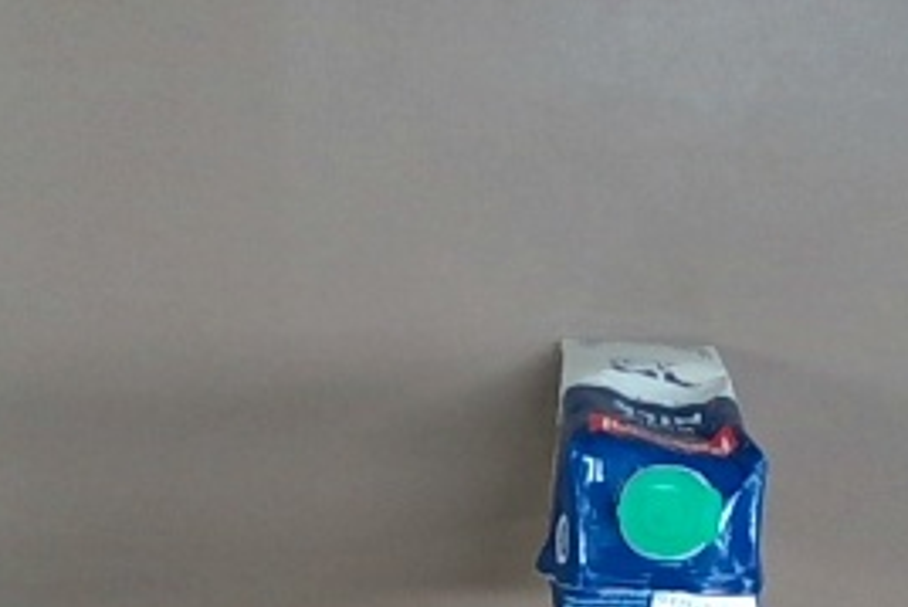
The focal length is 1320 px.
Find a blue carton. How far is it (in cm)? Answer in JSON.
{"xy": [652, 554], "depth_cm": 45.4}
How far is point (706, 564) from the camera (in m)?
0.45
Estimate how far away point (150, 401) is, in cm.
64.9
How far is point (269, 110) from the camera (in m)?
0.62
